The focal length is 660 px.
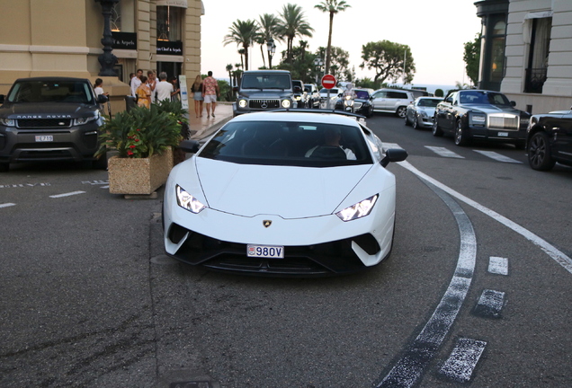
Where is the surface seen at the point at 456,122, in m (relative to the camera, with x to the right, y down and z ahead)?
(5.33, -2.24, 20.58)

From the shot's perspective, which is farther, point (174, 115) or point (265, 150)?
point (174, 115)

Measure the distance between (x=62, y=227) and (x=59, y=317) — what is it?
3084 mm

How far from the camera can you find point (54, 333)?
428cm

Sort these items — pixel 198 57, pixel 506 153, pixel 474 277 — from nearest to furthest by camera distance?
pixel 474 277
pixel 506 153
pixel 198 57

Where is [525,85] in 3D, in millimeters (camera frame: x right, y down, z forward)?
(12080, -5462, 33156)

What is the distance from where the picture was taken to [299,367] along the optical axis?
3834 mm

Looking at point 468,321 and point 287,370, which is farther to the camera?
point 468,321

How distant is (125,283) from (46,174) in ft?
24.1

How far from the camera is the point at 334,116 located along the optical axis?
25.1ft

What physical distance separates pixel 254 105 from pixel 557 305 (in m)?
19.4

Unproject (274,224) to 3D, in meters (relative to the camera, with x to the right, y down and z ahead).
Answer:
(-0.09, 0.25, 5.21)

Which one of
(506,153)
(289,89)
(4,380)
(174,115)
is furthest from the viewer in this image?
(289,89)

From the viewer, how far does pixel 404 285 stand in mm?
5516

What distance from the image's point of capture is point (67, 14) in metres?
22.5

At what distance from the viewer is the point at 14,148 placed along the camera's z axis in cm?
1135

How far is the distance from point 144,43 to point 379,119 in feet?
44.2

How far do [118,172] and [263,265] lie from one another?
4833 millimetres

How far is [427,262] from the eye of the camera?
6242mm

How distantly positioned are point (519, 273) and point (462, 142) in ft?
47.3

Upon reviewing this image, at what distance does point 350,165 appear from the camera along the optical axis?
20.7 feet

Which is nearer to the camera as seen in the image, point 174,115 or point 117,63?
point 174,115

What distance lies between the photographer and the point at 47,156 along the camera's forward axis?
1148cm
